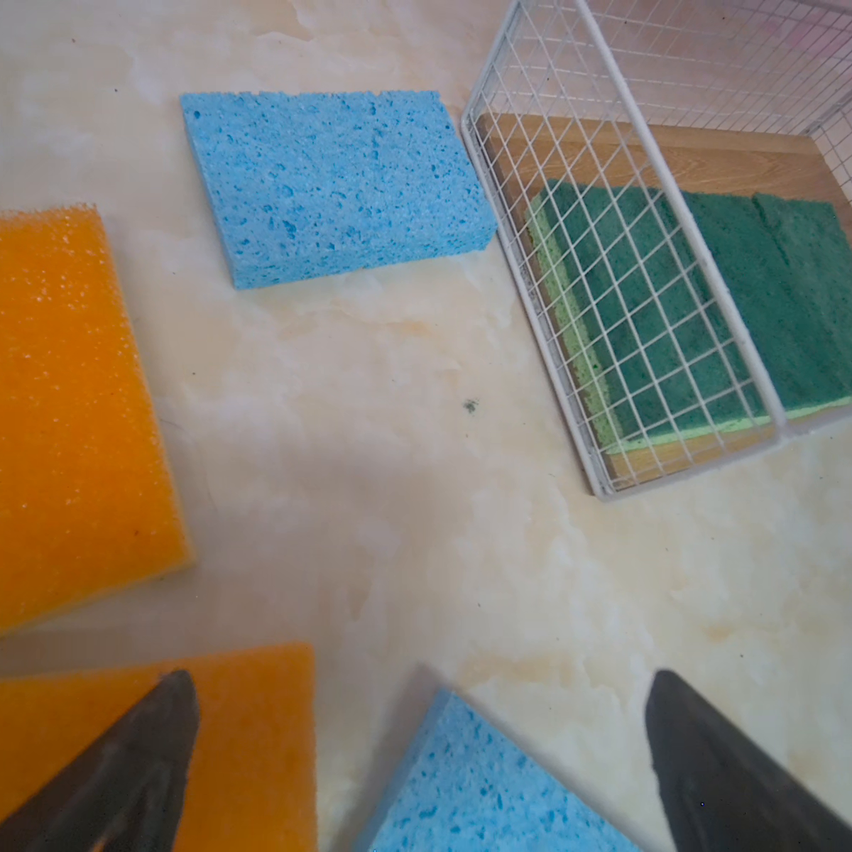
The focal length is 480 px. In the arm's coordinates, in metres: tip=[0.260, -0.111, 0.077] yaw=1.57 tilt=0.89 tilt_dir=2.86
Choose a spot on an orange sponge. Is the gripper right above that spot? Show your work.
Orange sponge: at (15, 507)
Going straight down, the gripper lands at: (341, 673)
Gap right in the picture ≈ -0.093 m
Gap up in the picture ≈ 0.041 m
Picture right, in the arm's axes = (cos(yaw), sin(yaw)) = (cos(1.57), sin(1.57)) = (0.001, 1.000)
Picture up, in the arm's axes = (-sin(yaw), cos(yaw)) = (-1.000, 0.001)
Move = gap right * picture right + gap up * picture up = -0.093 * (0.001, 1.000) + 0.041 * (-1.000, 0.001) = (-0.041, -0.093) m
Target = tip + move = (0.260, -0.111) + (-0.041, -0.093) = (0.219, -0.204) m
Length of the move = sqrt((-0.041)^2 + (-0.093)^2) = 0.102 m
Lined up (within 0.02 m)? 0.102 >= 0.02, so no
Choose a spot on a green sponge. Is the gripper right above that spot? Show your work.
Green sponge: at (834, 356)
Going straight down, the gripper lands at: (341, 673)
Gap right in the picture ≈ 0.236 m
Gap up in the picture ≈ 0.131 m
Picture right, in the arm's axes = (cos(yaw), sin(yaw)) = (cos(1.57), sin(1.57)) = (0.001, 1.000)
Picture up, in the arm's axes = (-sin(yaw), cos(yaw)) = (-1.000, 0.001)
Move = gap right * picture right + gap up * picture up = 0.236 * (0.001, 1.000) + 0.131 * (-1.000, 0.001) = (-0.131, 0.236) m
Target = tip + move = (0.260, -0.111) + (-0.131, 0.236) = (0.129, 0.125) m
Length of the move = sqrt((-0.131)^2 + 0.236^2) = 0.270 m
Lined up (within 0.02 m)? 0.270 >= 0.02, so no
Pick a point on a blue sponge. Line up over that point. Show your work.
Blue sponge: at (342, 184)
Going straight down, the gripper lands at: (341, 673)
Gap right in the picture ≈ -0.013 m
Gap up in the picture ≈ 0.173 m
Picture right, in the arm's axes = (cos(yaw), sin(yaw)) = (cos(1.57), sin(1.57)) = (0.001, 1.000)
Picture up, in the arm's axes = (-sin(yaw), cos(yaw)) = (-1.000, 0.001)
Move = gap right * picture right + gap up * picture up = -0.013 * (0.001, 1.000) + 0.173 * (-1.000, 0.001) = (-0.173, -0.013) m
Target = tip + move = (0.260, -0.111) + (-0.173, -0.013) = (0.087, -0.124) m
Length of the move = sqrt((-0.173)^2 + (-0.013)^2) = 0.173 m
Lined up before moving (within 0.02 m)? 0.173 >= 0.02, so no
